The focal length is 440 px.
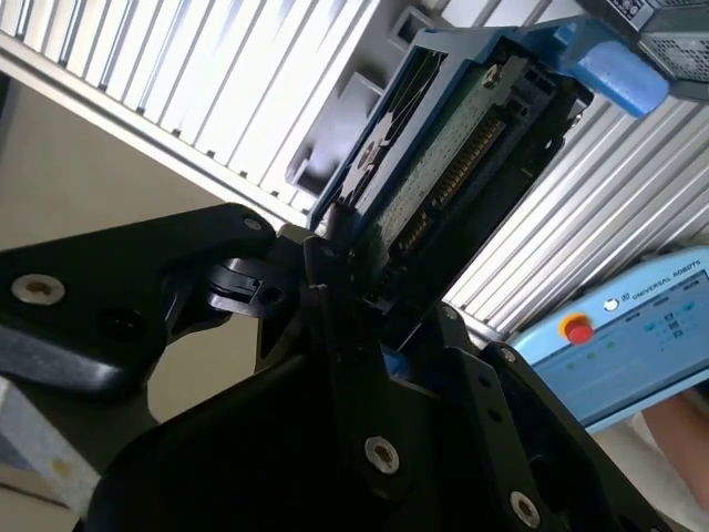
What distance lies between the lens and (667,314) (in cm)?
52.8

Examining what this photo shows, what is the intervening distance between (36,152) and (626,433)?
172.1 centimetres

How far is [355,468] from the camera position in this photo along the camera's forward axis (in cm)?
6.3

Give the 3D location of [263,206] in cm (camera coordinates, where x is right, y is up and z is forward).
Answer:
(-10.4, 6.7, 51.1)

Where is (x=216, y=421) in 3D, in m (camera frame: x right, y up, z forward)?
(-0.021, -0.025, 0.068)

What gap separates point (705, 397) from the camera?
0.691 metres

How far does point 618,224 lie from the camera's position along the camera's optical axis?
50.0 cm

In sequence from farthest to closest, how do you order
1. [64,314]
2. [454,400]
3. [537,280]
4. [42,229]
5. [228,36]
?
[42,229]
[537,280]
[228,36]
[454,400]
[64,314]

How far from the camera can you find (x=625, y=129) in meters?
0.448

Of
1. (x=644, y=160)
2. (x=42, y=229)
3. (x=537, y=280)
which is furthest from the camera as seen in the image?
(x=42, y=229)

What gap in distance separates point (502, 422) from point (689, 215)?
1.787 ft

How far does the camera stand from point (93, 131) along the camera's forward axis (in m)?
1.273

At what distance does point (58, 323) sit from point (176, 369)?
1791 mm

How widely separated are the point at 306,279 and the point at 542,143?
66 millimetres

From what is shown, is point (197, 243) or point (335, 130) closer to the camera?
point (197, 243)

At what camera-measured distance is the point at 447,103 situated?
13.2 cm

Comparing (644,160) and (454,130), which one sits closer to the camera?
(454,130)

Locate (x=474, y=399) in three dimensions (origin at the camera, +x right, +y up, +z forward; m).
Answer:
(0.025, -0.027, 0.088)

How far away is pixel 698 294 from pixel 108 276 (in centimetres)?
62.7

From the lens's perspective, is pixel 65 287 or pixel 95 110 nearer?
pixel 65 287

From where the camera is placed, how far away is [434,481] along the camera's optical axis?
0.075m

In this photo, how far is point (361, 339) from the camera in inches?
3.61

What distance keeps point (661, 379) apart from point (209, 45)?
681mm
